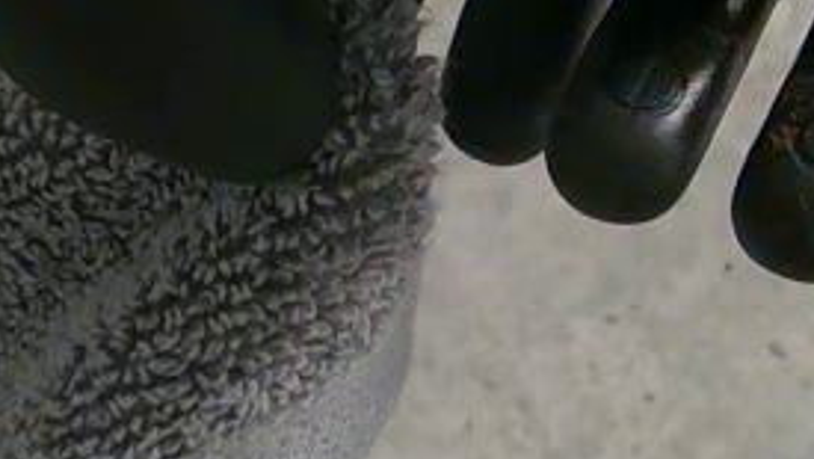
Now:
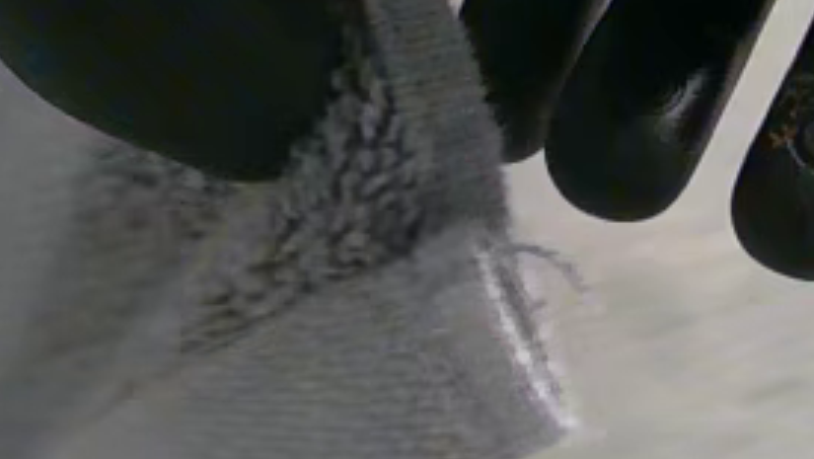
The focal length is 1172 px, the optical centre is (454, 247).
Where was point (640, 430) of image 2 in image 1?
out of view
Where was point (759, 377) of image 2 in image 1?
out of view
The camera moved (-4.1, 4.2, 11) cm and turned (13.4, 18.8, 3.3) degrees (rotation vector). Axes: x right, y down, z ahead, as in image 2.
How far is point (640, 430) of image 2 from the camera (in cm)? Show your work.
Match in image 1: out of view, so can't triangulate
Estimated depth ~ 55.0 cm
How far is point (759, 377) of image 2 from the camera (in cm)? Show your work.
Match in image 1: out of view, so can't triangulate
Estimated depth ~ 55.6 cm
